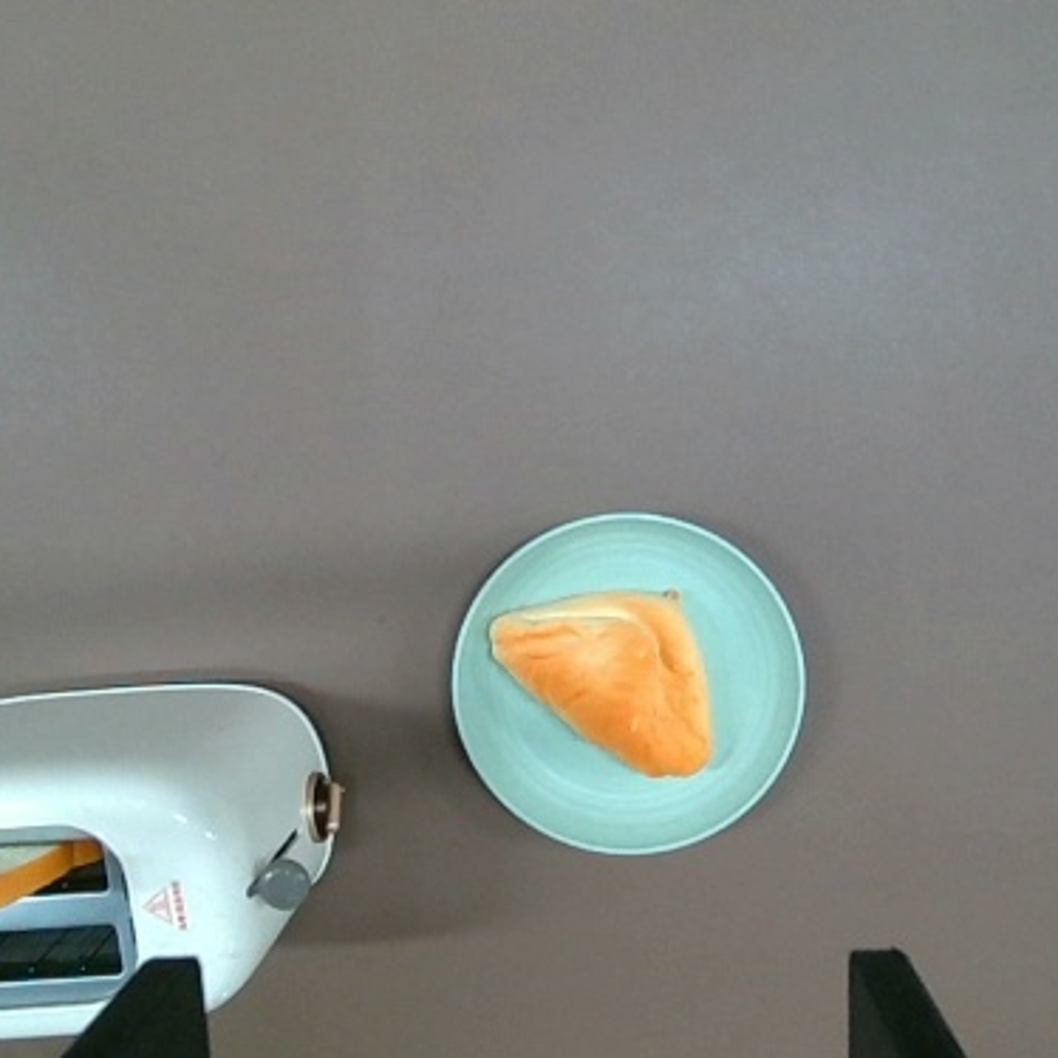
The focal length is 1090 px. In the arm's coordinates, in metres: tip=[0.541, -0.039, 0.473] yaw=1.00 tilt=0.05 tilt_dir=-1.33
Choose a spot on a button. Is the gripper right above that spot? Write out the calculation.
Button: pixel (284, 884)
Spot straight below the gripper: (619, 530)
Error right in the image ≈ -0.157 m
Error up in the image ≈ -0.146 m
Image right, in the arm's axes = (cos(yaw), sin(yaw)) = (cos(1.00), sin(1.00)) = (0.540, 0.841)
Image up, in the arm's axes = (-sin(yaw), cos(yaw)) = (-0.841, 0.540)
Move = error right × image right + error up × image up = -0.157 × (0.540, 0.841) + (-0.146) × (-0.841, 0.540) = (0.038, -0.211) m
Goal = tip + move = (0.541, -0.039) + (0.038, -0.211) = (0.579, -0.250) m
Length of the move = √(0.038² + (-0.211)²) = 0.214 m
Lined up (within 0.02 m)? 0.214 ≥ 0.02, so no
